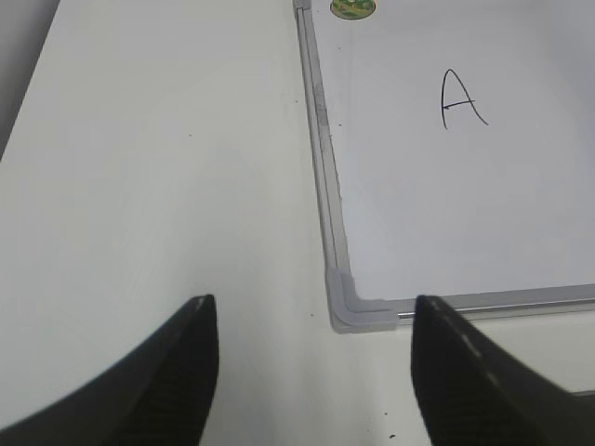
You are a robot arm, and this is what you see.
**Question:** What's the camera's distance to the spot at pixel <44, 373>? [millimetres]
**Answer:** 332 millimetres

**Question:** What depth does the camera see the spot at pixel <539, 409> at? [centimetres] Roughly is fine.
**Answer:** 7 centimetres

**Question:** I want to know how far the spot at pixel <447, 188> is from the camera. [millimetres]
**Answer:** 398 millimetres

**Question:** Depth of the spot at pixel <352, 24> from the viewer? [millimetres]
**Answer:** 528 millimetres

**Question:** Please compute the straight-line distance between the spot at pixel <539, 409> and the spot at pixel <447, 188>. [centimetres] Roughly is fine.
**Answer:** 35 centimetres

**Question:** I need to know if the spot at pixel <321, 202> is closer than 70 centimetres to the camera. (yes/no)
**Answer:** yes

